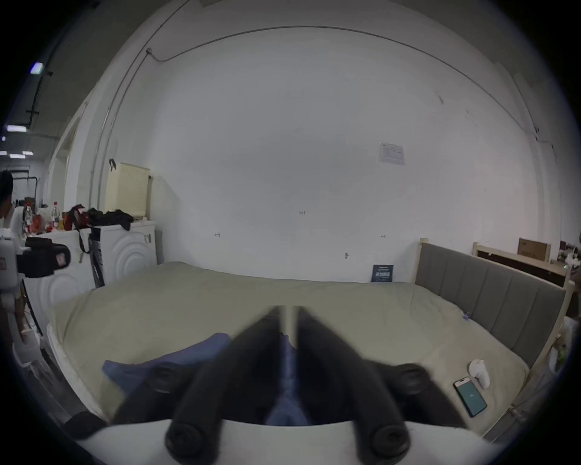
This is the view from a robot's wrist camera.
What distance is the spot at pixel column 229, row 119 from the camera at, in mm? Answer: 1165 millimeters
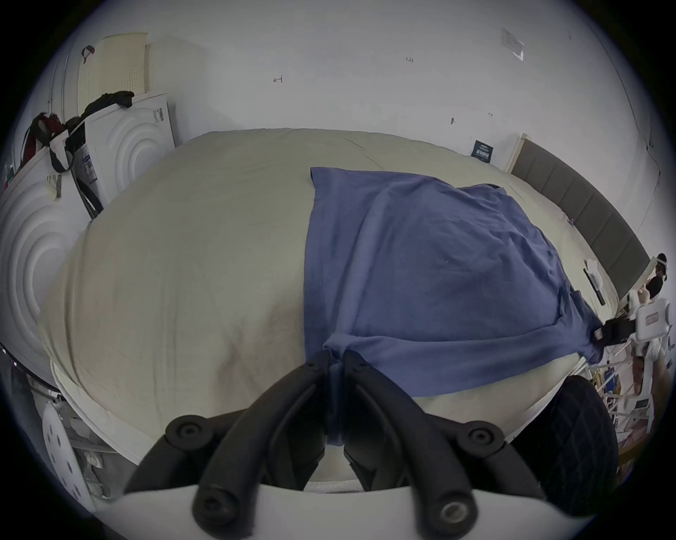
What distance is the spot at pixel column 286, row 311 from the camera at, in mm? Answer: 189 millimeters
